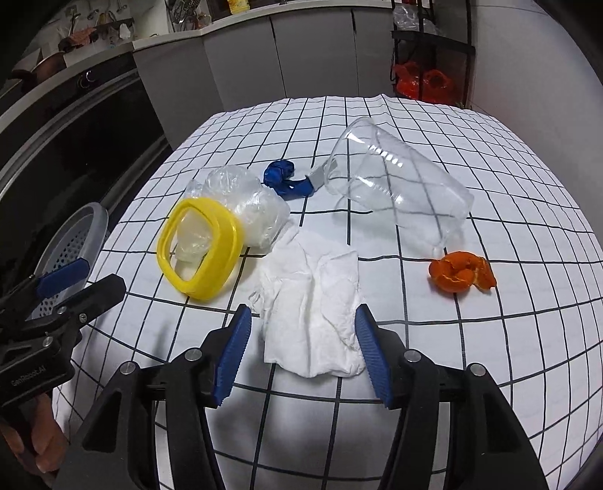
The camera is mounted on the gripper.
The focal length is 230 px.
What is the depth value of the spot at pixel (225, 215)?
About 14.7 centimeters

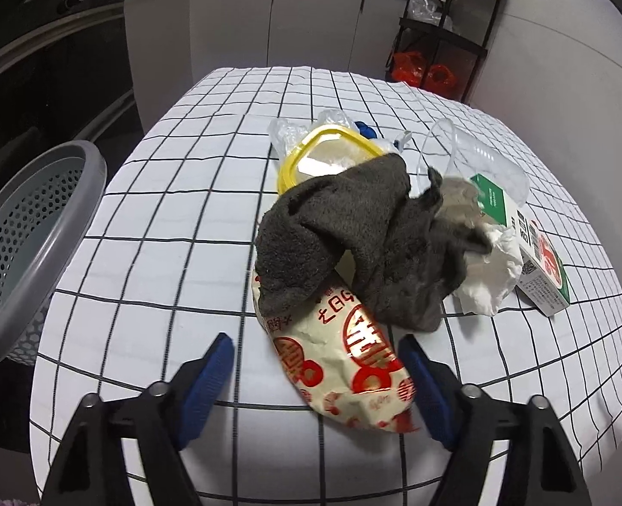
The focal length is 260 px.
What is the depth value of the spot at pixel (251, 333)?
About 12.5 centimeters

